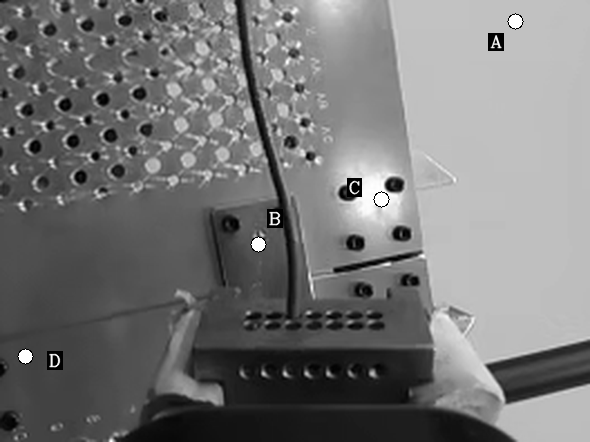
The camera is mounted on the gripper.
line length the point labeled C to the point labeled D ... 221 millimetres.
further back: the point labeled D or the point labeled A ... The point labeled A.
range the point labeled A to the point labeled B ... 222 millimetres.
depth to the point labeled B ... 387 millimetres.
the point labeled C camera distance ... 405 millimetres.
